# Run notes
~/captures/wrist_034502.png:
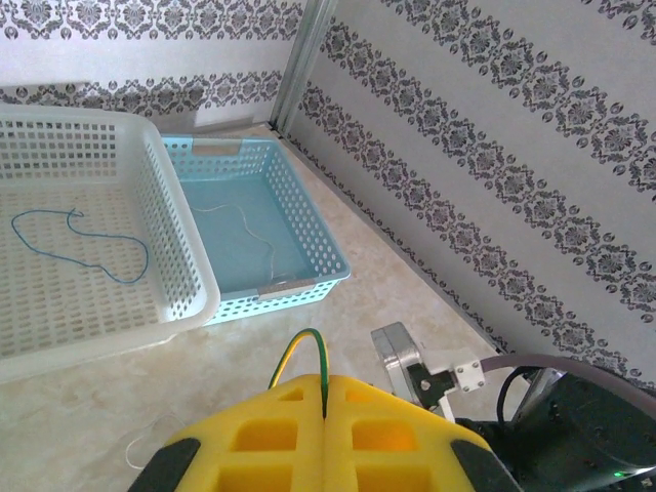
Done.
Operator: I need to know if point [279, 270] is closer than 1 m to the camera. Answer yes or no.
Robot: yes
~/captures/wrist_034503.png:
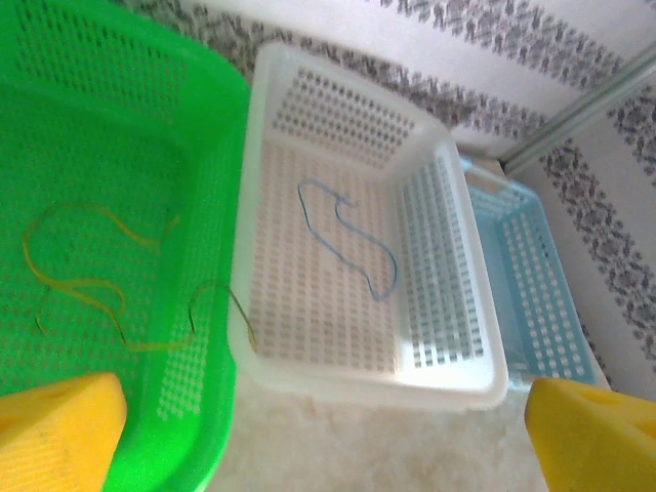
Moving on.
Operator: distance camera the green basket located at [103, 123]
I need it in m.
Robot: 0.382
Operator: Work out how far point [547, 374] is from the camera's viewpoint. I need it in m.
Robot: 0.520
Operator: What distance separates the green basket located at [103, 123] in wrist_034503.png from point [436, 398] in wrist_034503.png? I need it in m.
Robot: 0.387
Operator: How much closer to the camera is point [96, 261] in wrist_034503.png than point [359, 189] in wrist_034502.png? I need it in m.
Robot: 0.525
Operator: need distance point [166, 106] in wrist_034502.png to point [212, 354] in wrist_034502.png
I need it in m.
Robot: 0.447
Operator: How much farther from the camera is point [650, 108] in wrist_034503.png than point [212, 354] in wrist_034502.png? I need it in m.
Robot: 0.152
